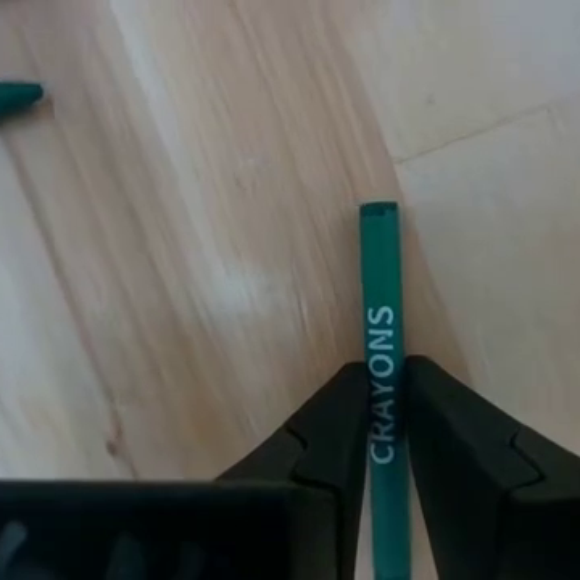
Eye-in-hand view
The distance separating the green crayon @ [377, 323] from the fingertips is 21 mm.
